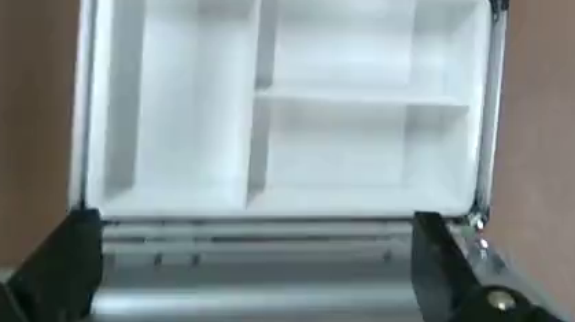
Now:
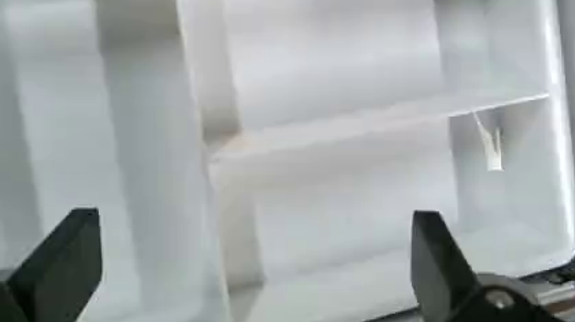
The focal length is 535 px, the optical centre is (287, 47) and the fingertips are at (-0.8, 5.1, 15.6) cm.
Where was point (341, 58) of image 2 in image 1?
[347, 53]
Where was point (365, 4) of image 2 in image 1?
[370, 23]
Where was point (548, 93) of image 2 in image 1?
[470, 104]
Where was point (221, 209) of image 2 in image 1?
[254, 133]
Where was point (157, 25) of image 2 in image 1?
[234, 7]
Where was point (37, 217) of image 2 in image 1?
[138, 108]
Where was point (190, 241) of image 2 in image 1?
[226, 148]
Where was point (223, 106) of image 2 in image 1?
[266, 66]
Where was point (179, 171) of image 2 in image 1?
[229, 101]
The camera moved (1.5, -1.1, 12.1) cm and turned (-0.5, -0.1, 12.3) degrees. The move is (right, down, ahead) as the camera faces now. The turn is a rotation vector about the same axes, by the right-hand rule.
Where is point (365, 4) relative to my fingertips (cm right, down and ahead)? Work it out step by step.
Match in image 1: (370, 23)
Lens distortion: small
Corrected for the turn = (370, 23) rotated by (0.5, 0.1, -12.3) degrees = (363, 1)
Disparity in y = 1 - 4 = -3 px, too small to triangulate
Depth ≈ 22.4 cm
Right of the camera = (x - centre x) · depth / focal length = (365 - 287) · 22.4 / 535 = 3.3 cm
Down from the camera = (y - centre y) · depth / focal length = (4 - 47) · 22.4 / 535 = -1.8 cm
Offset = (right, down, depth) - fingertips = (3.3, -1.8, 22.4) - (-0.8, 5.1, 15.6) = (4.1, -6.9, 6.8) cm
Between the fingers? no
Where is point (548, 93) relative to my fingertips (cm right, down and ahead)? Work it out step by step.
Match in image 1: (470, 104)
Lens distortion: small
Corrected for the turn = (470, 104) rotated by (0.5, 0.1, -12.3) degrees = (478, 59)
Disparity in x = 478 - 548 = -70 px
Pixels from centre = 478 - 287 = 191 px
Depth = (focal length · move right - pixels from centre · move ahead) / disparity = (535 · 1.5 - 191 · 12.1) / (-70) = (802.5 - 2311.1) / (-70) = -1508.6 / (-70) = 21.6 cm
Right of the camera = (x - centre x) · depth / focal length = (548 - 287) · 21.6 / 535 = 10.5 cm
Down from the camera = (y - centre y) · depth / focal length = (93 - 47) · 21.6 / 535 = 1.9 cm
Offset = (right, down, depth) - fingertips = (10.5, 1.9, 21.6) - (-0.8, 5.1, 15.6) = (11.3, -3.2, 6.0) cm
Between the fingers? no
